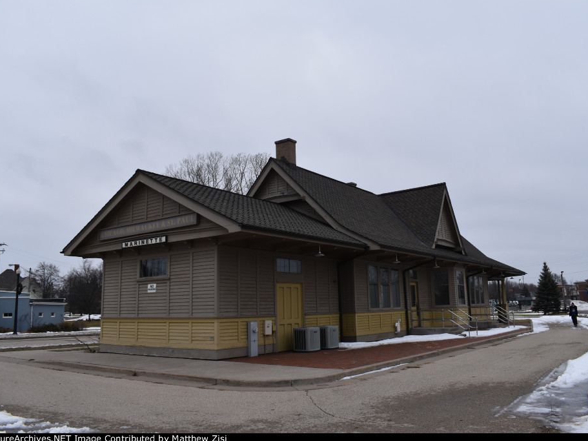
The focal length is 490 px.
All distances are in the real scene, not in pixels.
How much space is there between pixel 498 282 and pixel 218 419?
32324 millimetres

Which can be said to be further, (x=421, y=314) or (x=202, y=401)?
(x=421, y=314)

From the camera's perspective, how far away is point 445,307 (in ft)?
79.3

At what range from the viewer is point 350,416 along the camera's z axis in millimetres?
7139

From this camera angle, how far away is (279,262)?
54.8 ft

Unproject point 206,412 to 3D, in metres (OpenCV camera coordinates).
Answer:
(-1.34, 2.95, 7.59)

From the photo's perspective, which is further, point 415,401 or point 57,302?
point 57,302

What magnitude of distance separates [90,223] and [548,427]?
16.2m

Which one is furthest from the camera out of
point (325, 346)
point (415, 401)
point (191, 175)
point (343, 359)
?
point (191, 175)

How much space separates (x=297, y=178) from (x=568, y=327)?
1880cm

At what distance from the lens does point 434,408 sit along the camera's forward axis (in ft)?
24.8

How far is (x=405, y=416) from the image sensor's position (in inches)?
279

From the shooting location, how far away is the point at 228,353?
14.3m

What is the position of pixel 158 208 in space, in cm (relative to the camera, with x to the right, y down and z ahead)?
(-449, -38, 1640)

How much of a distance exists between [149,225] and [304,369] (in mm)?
7533

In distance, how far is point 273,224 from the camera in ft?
49.6

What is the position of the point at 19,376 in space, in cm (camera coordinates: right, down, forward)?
(-678, 386, 1230)

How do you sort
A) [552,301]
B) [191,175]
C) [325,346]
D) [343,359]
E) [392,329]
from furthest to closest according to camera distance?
[552,301] > [191,175] > [392,329] > [325,346] > [343,359]

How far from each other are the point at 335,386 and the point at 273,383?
4.15ft

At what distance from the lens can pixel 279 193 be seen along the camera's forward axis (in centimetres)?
2171

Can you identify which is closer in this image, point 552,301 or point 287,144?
point 287,144

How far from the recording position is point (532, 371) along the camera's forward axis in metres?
11.2

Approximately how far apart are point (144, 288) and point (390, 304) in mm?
10524
